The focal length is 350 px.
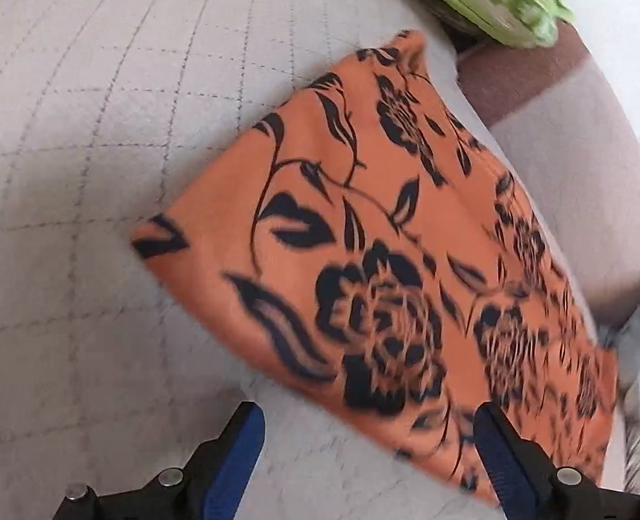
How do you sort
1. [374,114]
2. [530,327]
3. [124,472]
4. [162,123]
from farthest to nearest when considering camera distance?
[530,327], [374,114], [162,123], [124,472]

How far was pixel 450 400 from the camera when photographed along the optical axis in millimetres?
145

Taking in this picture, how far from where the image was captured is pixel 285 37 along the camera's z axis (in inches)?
8.51

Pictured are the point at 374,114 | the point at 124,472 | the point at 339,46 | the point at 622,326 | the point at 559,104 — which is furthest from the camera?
the point at 622,326

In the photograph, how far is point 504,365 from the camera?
0.619 ft

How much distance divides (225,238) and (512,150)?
1.577 ft

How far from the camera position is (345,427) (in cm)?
14.4

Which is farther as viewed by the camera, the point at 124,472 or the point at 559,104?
the point at 559,104

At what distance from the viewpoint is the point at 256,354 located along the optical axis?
0.358ft

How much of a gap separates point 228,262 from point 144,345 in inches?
1.74

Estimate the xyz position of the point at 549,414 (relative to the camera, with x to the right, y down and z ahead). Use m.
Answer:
(0.189, 0.123, 0.221)

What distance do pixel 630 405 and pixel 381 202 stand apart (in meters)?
0.66

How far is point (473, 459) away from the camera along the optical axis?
0.473 ft

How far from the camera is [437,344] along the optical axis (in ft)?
0.50

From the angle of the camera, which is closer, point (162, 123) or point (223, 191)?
point (223, 191)

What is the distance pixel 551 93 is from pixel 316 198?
0.46m

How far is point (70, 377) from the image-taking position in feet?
0.29

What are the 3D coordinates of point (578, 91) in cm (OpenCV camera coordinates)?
(35.7, -27.0, 36.3)

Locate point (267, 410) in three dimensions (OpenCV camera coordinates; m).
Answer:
(-0.022, 0.058, 0.127)

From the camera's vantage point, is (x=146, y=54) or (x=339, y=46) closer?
(x=146, y=54)

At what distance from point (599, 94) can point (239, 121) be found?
536 millimetres

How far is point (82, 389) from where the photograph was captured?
9.1 cm

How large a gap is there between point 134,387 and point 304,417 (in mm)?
71
